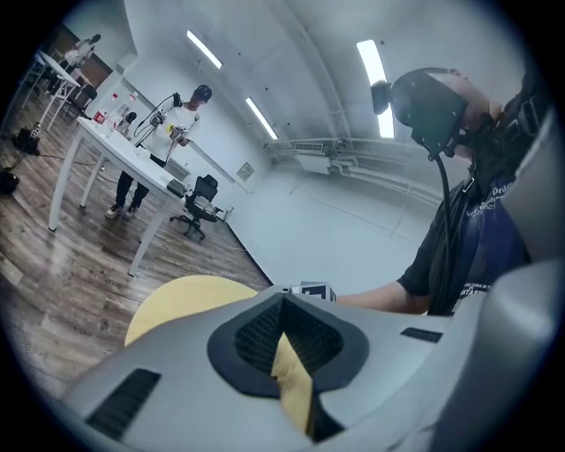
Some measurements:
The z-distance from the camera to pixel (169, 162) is 3.1 metres.
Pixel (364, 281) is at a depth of 2.0 metres.
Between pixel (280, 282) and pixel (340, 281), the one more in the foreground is pixel (340, 281).
